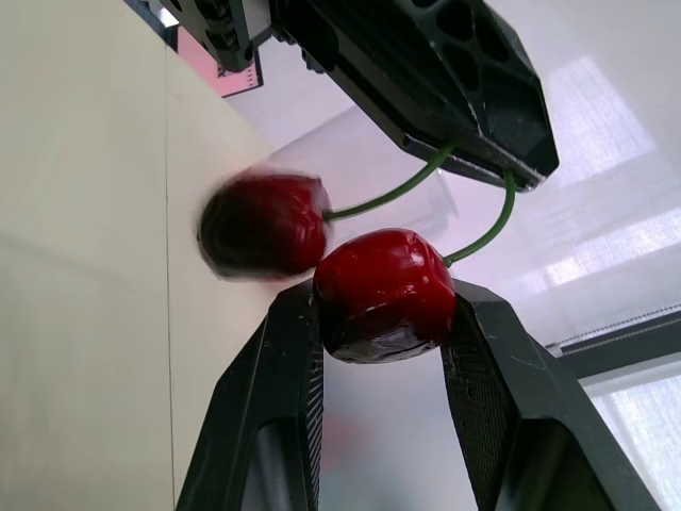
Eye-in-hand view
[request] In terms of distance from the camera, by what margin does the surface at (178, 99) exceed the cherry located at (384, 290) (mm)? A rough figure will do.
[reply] ~453 millimetres.
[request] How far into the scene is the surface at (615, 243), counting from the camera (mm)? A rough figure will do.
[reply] ~633 millimetres.
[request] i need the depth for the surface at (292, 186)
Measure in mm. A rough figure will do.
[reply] ~89 millimetres.
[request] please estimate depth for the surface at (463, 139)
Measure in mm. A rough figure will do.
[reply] ~79 millimetres.
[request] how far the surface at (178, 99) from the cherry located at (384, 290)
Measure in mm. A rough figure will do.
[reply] ~543 millimetres.
